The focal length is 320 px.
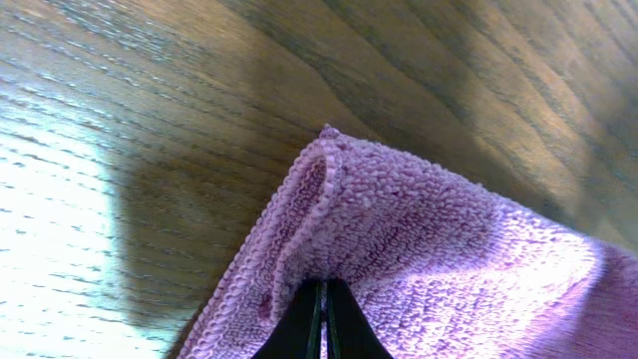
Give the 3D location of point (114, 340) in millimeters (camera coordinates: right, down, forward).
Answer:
(-55, 42, 85)

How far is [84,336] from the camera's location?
8.2cm

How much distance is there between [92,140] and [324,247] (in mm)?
62

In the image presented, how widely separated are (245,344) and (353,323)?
0.044 metres

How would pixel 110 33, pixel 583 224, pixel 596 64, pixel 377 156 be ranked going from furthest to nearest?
pixel 583 224 > pixel 596 64 > pixel 377 156 > pixel 110 33

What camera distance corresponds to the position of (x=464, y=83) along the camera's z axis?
0.340 ft

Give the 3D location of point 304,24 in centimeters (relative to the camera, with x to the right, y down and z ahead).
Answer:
(-0.4, -3.9, 8.1)

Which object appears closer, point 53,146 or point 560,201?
point 53,146

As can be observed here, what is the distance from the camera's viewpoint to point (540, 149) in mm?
125

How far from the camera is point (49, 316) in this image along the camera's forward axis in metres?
0.078

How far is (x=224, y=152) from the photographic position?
82 millimetres

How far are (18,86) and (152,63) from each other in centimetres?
2.5

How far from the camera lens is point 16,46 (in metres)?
0.063

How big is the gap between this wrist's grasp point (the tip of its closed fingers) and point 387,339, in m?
0.040

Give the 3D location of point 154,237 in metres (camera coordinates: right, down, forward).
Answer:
(-0.042, 0.015, 0.082)

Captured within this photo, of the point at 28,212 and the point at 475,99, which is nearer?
the point at 28,212

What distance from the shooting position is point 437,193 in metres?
0.099

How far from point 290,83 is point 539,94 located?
0.094 metres

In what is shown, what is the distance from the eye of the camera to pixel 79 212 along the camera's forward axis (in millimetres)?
74

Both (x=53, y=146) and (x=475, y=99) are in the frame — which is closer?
(x=53, y=146)

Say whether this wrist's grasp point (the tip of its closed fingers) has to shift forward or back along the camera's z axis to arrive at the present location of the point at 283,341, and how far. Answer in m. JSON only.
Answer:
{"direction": "back", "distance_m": 0.036}

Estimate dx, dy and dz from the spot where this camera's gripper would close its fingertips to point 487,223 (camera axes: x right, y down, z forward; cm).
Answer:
(5.7, -1.9, 1.4)

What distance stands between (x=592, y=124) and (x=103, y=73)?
17.1cm

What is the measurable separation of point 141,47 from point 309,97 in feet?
0.133

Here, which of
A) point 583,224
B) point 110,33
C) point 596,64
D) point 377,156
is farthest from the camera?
point 583,224

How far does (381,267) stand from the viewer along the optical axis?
0.340 feet

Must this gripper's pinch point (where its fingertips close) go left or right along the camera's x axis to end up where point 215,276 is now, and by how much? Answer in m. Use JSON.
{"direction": "left", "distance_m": 0.029}
